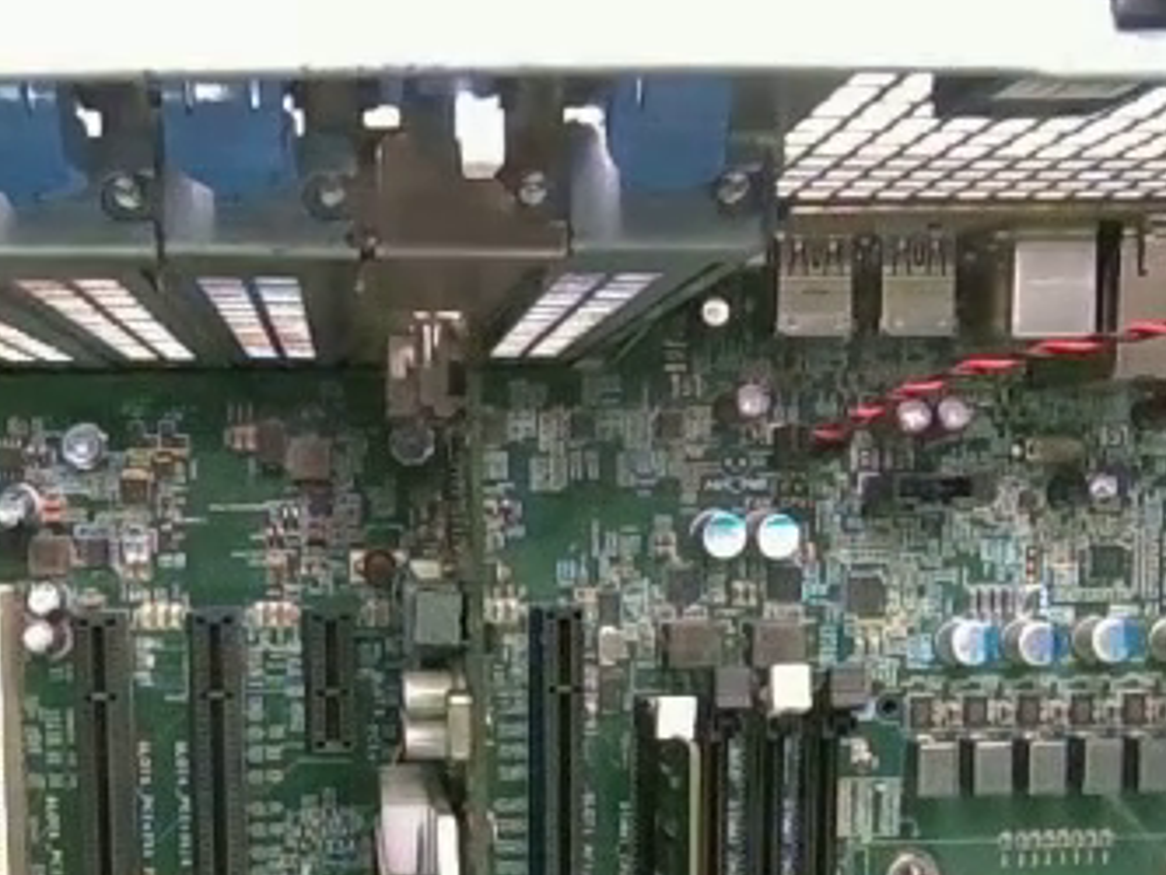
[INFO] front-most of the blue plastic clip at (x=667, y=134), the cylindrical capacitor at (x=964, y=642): the blue plastic clip
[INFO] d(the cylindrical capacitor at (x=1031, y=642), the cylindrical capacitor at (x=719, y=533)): 2.4 inches
